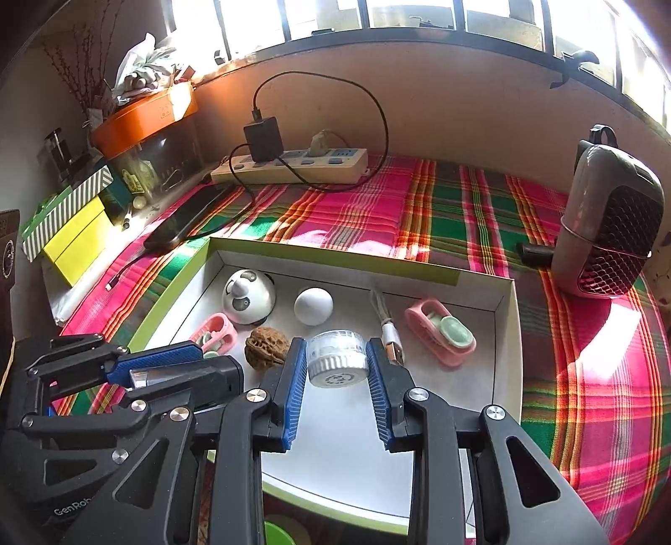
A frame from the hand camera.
**Question:** Which side of the dark phone needs a block so the white egg seen at column 314, row 306 can't slide sideways into it, left or right, from the camera's view?
(A) left
(B) right
**Answer:** B

**Question:** To tow the dark phone over to the white egg seen at column 314, row 306, which way should the robot drag it, left or right?
(A) right
(B) left
**Answer:** A

**Question:** Zoomed in at the bottom of this image and scrolling up, which of the walnut or the black charger comes into view first?
(A) the black charger
(B) the walnut
**Answer:** B

**Question:** Suppose a lens blur is added that grows stronger with distance from the camera. Which of the black charger or the white egg seen at column 314, row 306 would be less blurred?
(A) the black charger
(B) the white egg
**Answer:** B

**Question:** A card covers exactly one half of the image, right or left. Which half must it be if the part of the orange tub seen at column 141, row 117 is hidden?
(A) left
(B) right
**Answer:** A

